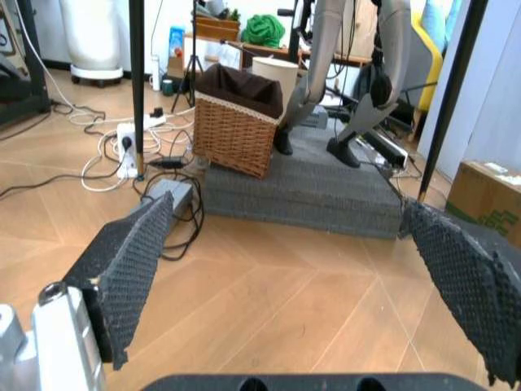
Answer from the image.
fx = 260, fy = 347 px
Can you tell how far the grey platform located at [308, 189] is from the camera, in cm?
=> About 100.1 cm.
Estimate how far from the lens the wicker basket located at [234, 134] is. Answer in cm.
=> About 96.3 cm.
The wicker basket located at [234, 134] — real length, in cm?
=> About 28.6 cm.
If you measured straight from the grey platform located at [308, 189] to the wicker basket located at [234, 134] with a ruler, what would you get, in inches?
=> About 12.5 in.
